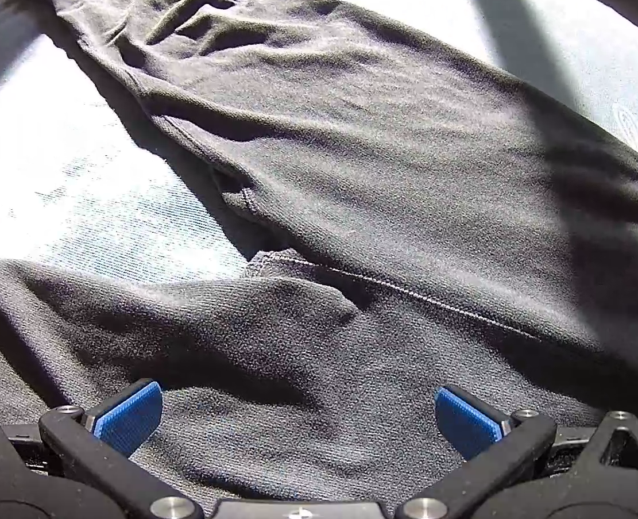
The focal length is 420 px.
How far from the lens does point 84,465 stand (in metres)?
0.057

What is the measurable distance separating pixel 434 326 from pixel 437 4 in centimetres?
22.6

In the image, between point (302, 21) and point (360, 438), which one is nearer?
point (360, 438)

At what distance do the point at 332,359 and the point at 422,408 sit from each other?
3.7 centimetres

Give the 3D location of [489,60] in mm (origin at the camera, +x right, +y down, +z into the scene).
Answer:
(105, -123, 228)

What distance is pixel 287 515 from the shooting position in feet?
0.165

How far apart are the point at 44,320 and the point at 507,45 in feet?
0.996

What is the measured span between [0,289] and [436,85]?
0.776ft

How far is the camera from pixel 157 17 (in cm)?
23.8

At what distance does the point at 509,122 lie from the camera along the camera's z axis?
20.2 centimetres

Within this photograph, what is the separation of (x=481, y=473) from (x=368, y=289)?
0.103 meters

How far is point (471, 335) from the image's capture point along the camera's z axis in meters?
0.153

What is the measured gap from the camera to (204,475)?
0.132 metres

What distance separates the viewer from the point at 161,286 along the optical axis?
156 mm

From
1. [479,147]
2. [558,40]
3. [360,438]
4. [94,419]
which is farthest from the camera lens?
[558,40]

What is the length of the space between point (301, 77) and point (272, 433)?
0.563 feet

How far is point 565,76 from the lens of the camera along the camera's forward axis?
9.01 inches

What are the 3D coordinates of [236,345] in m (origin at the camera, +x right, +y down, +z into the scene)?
(-0.029, 0.030, 0.146)

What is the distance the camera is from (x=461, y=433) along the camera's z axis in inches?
3.83

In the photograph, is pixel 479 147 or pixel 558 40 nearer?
pixel 479 147

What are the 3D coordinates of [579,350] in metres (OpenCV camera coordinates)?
(0.106, 0.035, 0.148)

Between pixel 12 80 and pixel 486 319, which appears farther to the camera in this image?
pixel 12 80

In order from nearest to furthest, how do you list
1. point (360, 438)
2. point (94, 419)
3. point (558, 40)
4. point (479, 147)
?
point (94, 419) → point (360, 438) → point (479, 147) → point (558, 40)
